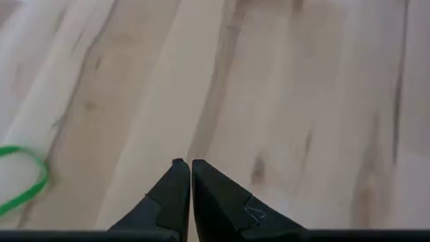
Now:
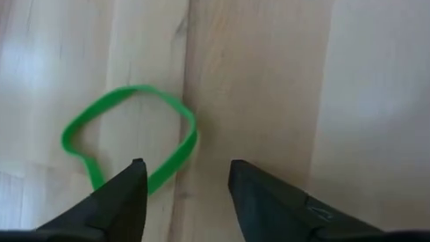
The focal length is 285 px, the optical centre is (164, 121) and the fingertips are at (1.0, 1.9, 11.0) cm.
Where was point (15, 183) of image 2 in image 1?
out of view
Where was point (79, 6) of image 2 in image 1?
[4, 93]
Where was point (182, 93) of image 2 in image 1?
[46, 158]
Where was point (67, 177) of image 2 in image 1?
out of view
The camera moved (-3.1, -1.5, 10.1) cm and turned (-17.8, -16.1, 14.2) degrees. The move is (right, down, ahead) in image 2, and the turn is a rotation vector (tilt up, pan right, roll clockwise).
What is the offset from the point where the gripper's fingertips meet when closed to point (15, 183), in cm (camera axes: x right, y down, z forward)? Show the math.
Match in image 1: out of view, so can't triangulate
Depth by eye ≈ 14.6 cm
Right of the camera = (x - centre x) * depth / focal length = (15 - 164) * 14.6 / 285 = -7.6 cm
Down from the camera = (y - centre y) * depth / focal length = (183 - 121) * 14.6 / 285 = 3.2 cm
Offset = (right, down, depth) - fingertips = (-7.6, 3.2, 14.6) - (1.0, 1.9, 11.0) = (-8.6, 1.3, 3.6) cm
Would the fingertips close on that exact spot? no
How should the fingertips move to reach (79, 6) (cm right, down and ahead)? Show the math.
Match in image 1: (4, 93)
Lens distortion: small
Corrected for the turn = (4, 93) rotated by (17.8, 16.1, -14.2) degrees = (79, 37)
Parallax in y = 37 - 6 = 31 px
Pixels from centre = 37 - 121 = -84 px
Depth = (focal length * move down - pixels from centre * move ahead) / parallax = (285 * (-1.5) - (-84) * 10.1) / 31 = (-427.5 - (-848.4)) / 31 = 420.9 / 31 = 13.6 cm
Right of the camera = (x - centre x) * depth / focal length = (79 - 164) * 13.6 / 285 = -4.1 cm
Down from the camera = (y - centre y) * depth / focal length = (6 - 121) * 13.6 / 285 = -5.5 cm
Offset = (right, down, depth) - fingertips = (-4.1, -5.5, 13.6) - (1.0, 1.9, 11.0) = (-5.1, -7.4, 2.6) cm
Would the fingertips close on that exact spot? no
